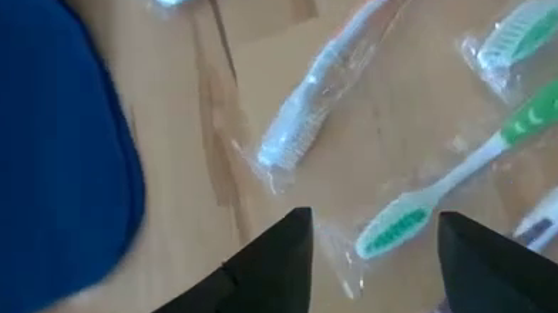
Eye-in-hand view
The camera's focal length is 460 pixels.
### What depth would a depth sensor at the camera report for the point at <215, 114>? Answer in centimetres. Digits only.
20.6

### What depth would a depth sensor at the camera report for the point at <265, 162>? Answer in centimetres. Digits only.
19.0

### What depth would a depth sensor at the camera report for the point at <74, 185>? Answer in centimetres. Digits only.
23.0

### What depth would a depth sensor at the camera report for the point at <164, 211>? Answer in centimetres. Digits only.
21.2

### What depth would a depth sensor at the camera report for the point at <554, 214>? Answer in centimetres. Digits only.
14.2

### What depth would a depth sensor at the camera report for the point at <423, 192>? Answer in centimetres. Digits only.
16.4

